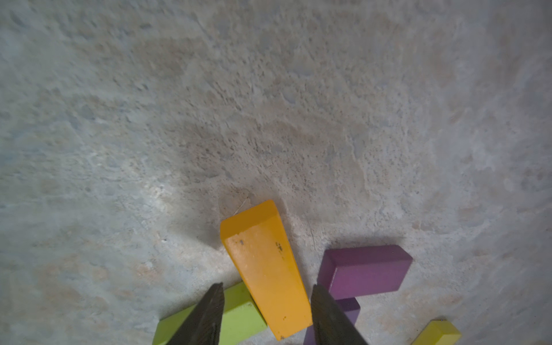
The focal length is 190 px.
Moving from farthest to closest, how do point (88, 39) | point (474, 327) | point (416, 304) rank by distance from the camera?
point (474, 327) > point (416, 304) > point (88, 39)

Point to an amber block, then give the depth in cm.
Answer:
(266, 268), 9.5 cm

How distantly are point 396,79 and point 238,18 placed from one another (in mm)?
75

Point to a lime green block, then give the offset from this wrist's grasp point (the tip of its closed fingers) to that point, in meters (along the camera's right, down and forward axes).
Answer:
(239, 316), offset (-0.016, 0.020, 0.013)

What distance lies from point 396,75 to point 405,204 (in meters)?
0.075

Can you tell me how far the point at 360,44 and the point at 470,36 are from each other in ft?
0.189

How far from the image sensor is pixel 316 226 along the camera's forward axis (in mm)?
115

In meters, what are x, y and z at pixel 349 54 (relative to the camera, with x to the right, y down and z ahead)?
(0.035, -0.051, 0.082)

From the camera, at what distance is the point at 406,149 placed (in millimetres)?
107

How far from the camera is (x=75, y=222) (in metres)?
0.083

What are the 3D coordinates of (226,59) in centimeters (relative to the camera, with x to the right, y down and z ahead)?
(-1.6, -4.3, 7.3)

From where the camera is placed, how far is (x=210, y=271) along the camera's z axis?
11.0 centimetres

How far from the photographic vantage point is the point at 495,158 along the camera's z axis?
126 mm

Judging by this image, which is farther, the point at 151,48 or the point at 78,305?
the point at 78,305

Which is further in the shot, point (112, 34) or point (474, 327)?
point (474, 327)

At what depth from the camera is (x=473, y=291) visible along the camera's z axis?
0.192 meters

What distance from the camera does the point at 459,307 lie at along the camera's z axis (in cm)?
20.0

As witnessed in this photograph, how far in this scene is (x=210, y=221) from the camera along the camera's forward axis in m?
0.098

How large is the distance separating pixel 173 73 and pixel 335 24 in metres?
0.066
